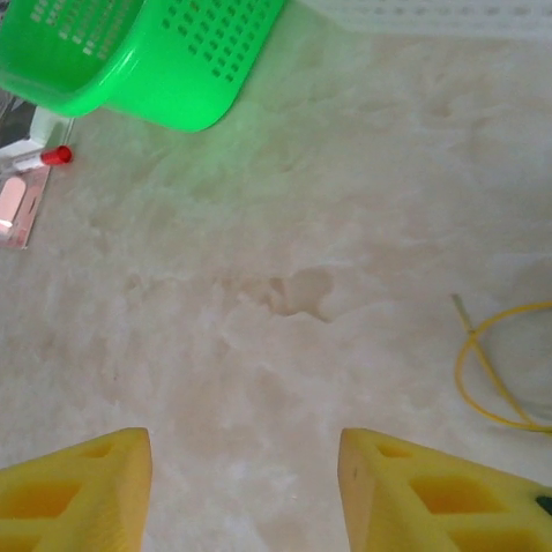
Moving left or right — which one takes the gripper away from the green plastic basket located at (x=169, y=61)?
right
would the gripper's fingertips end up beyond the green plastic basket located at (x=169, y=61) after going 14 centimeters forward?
no
